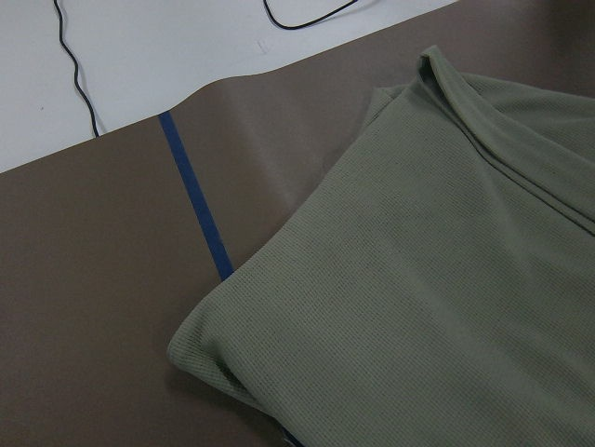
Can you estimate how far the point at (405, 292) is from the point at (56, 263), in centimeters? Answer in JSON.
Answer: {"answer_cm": 24}
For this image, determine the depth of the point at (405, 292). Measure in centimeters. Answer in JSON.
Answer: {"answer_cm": 28}
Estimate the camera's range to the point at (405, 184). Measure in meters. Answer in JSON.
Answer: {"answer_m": 0.31}
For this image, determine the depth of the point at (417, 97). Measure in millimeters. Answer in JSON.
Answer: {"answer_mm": 348}
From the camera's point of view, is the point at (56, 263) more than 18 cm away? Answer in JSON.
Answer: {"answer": true}
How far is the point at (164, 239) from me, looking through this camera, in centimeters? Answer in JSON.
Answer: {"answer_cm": 31}
